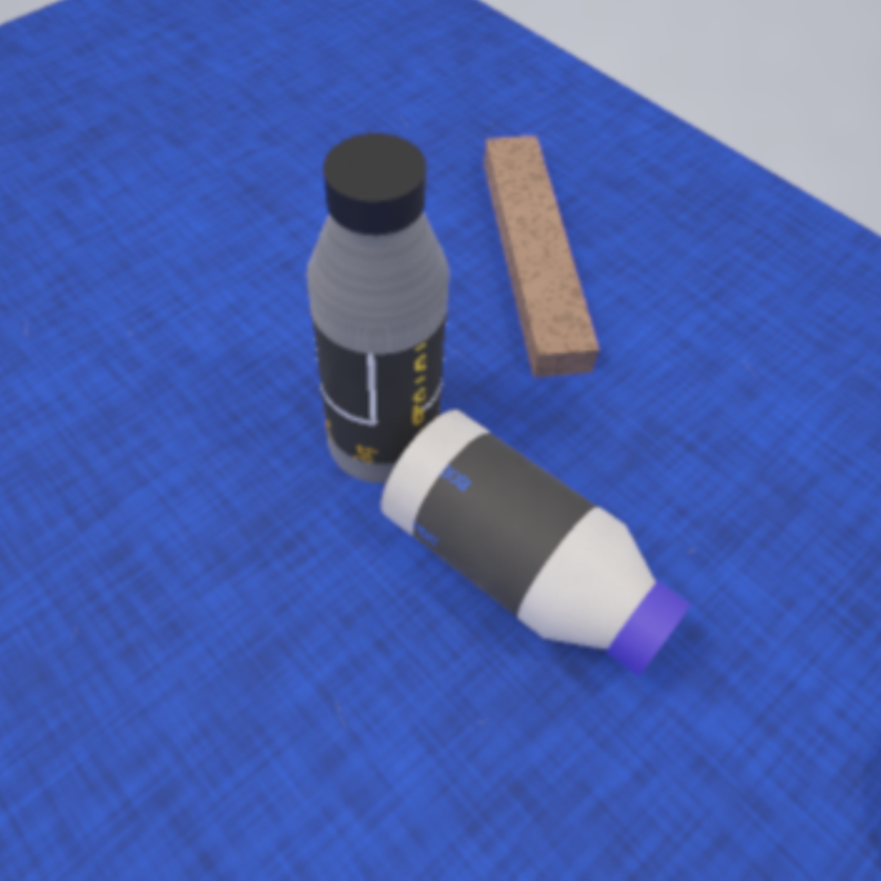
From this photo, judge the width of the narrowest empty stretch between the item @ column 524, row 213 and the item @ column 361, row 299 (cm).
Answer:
5
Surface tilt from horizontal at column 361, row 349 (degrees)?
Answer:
90
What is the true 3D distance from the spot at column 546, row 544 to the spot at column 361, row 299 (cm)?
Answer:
10
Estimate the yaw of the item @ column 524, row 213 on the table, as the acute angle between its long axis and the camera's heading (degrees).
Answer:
10
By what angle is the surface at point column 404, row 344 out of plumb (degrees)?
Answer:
0
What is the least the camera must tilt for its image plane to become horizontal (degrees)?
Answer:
33
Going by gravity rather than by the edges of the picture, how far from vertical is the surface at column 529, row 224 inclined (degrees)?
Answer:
90
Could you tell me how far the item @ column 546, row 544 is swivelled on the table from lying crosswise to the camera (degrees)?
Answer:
40
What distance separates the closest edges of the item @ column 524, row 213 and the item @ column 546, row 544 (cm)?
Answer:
5
